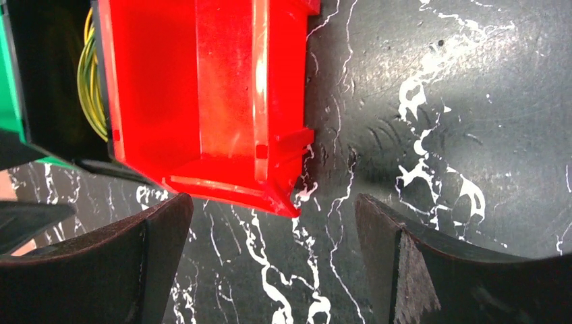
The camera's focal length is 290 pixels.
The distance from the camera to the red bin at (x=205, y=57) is 0.239 m.
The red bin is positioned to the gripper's left.
